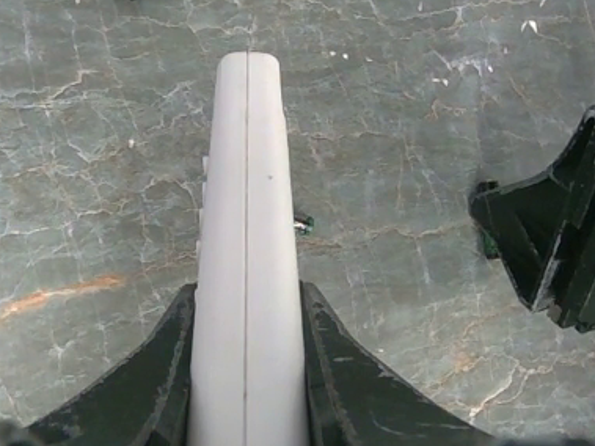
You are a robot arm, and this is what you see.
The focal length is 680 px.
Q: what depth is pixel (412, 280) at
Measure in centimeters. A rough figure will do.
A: 36 cm from the camera.
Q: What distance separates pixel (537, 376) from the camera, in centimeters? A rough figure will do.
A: Roughly 39 cm from the viewpoint.
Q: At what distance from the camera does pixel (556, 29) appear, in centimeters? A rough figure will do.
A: Around 41 cm.
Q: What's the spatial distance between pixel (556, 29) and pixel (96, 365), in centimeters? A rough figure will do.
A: About 32 cm, straight-line.
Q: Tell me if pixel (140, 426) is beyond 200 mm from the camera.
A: no
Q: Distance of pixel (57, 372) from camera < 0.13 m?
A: no
